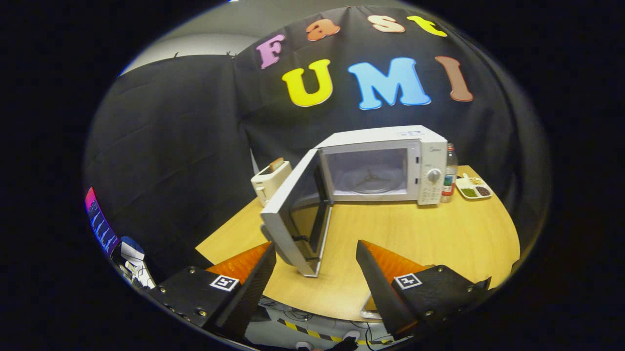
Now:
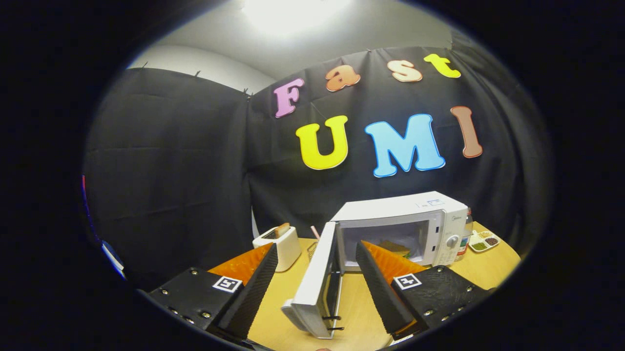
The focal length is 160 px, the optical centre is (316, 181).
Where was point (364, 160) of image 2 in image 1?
[349, 96]
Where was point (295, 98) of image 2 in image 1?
[277, 51]
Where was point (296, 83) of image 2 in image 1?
[277, 38]
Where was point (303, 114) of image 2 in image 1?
[287, 62]
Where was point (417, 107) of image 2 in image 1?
[400, 53]
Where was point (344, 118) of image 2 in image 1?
[327, 61]
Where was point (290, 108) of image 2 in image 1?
[274, 59]
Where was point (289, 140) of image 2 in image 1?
[277, 86]
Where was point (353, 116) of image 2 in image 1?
[335, 59]
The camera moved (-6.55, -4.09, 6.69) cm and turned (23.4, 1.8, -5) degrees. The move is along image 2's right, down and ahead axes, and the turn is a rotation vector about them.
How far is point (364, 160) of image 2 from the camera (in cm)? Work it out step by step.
Match in image 1: (349, 96)
Lens distortion: too large to triangulate
Depth by eye ≈ 75.3 cm
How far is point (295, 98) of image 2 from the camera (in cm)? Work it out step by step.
Match in image 1: (277, 51)
Lens distortion: too large to triangulate
Depth by eye ≈ 93.7 cm
